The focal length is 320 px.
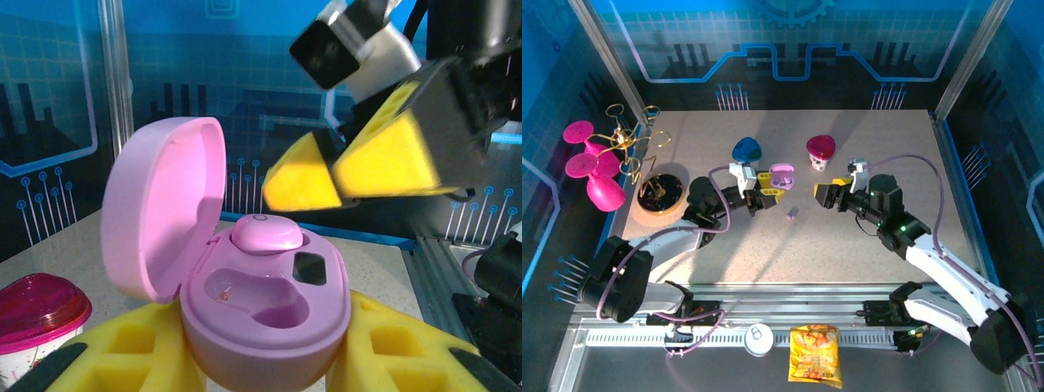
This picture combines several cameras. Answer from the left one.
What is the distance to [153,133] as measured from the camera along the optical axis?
0.210ft

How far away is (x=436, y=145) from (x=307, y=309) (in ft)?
0.336

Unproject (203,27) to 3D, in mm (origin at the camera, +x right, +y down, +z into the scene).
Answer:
(-124, -363, 681)

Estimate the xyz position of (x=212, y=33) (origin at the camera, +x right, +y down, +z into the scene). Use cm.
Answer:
(-10.5, -35.0, 68.1)

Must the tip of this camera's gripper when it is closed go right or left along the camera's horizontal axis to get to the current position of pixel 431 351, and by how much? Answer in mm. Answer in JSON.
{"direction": "right", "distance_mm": 32}

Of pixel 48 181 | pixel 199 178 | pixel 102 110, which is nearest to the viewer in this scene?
pixel 199 178

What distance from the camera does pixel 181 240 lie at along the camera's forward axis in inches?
3.51

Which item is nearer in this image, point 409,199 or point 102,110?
point 409,199

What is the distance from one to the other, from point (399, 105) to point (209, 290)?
0.389 feet

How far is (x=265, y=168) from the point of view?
0.754 meters

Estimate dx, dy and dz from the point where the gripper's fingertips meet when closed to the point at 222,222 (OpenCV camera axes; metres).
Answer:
(-0.089, 0.028, 0.645)

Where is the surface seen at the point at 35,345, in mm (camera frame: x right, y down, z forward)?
(-201, 133, 280)

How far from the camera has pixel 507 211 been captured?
653 mm

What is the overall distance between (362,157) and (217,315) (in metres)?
0.097

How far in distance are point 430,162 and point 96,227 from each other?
2.321ft

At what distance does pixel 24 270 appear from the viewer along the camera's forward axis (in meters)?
0.533

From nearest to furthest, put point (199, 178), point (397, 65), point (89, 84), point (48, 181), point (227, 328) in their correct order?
1. point (227, 328)
2. point (199, 178)
3. point (397, 65)
4. point (48, 181)
5. point (89, 84)

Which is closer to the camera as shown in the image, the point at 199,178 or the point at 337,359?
the point at 337,359

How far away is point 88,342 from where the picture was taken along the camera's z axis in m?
0.063

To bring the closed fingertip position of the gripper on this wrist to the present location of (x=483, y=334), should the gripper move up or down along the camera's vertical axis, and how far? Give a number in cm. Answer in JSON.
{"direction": "down", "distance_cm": 14.9}

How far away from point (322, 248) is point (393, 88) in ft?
0.463

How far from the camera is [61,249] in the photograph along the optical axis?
1.961 ft

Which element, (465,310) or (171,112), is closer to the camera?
(465,310)

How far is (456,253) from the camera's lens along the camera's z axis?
0.646m

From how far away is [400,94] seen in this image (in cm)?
15.4

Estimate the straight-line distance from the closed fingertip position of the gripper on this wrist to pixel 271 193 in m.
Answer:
0.117

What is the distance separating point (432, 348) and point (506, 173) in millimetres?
736
